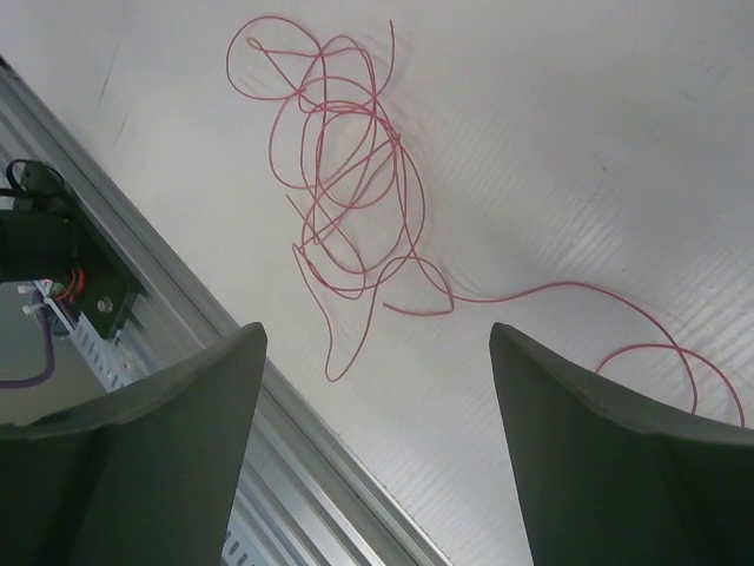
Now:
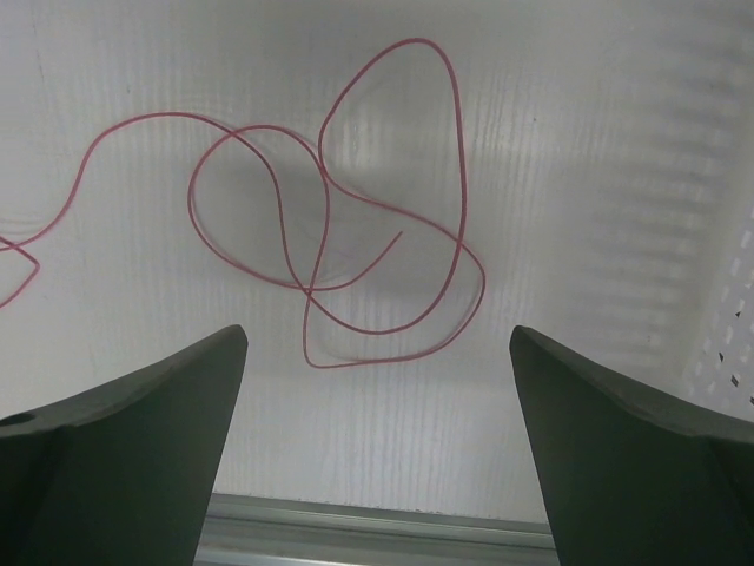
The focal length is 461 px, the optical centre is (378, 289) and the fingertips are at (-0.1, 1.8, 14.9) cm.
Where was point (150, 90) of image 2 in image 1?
[636, 282]
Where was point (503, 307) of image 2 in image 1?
out of view
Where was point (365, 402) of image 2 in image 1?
out of view
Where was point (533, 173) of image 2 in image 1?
out of view
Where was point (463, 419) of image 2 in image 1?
out of view
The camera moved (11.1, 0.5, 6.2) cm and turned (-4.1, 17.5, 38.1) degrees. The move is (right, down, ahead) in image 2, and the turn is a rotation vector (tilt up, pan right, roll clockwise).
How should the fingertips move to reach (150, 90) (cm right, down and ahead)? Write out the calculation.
In image 1: (636, 282)
Lens distortion: small
Corrected for the turn = (636, 282) rotated by (4.1, -17.5, -38.1) degrees = (423, 152)
Shift in x = 423 - 150 = 273 px
Pixels from centre = 423 - 378 = 45 px
Depth = (focal length · move right - pixels from centre · move ahead) / shift = (461 · 11.1 - 45 · 6.2) / 273 = (5117.1 - 279) / 273 = 4838.1 / 273 = 17.7 cm
Right of the camera ≈ -8.9 cm
Down from the camera ≈ -7.7 cm
From the fingertips = (right, down, depth) - fingertips = (-8.9, -7.7, 17.7) - (-0.1, 1.8, 14.9) = (-8.8, -9.5, 2.8) cm
Between the fingers? no
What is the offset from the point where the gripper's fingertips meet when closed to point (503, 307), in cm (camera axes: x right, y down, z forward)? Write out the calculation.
In image 1: out of view, so can't triangulate
Estimated depth ≈ 19.5 cm
Right of the camera = (x - centre x) · depth / focal length = (503 - 378) · 19.5 / 461 = 5.3 cm
Down from the camera = (y - centre y) · depth / focal length = (307 - 289) · 19.5 / 461 = 0.8 cm
From the fingertips = (right, down, depth) - fingertips = (5.3, 0.8, 19.5) - (-0.1, 1.8, 14.9) = (5.4, -1.0, 4.6) cm
Between the fingers? no
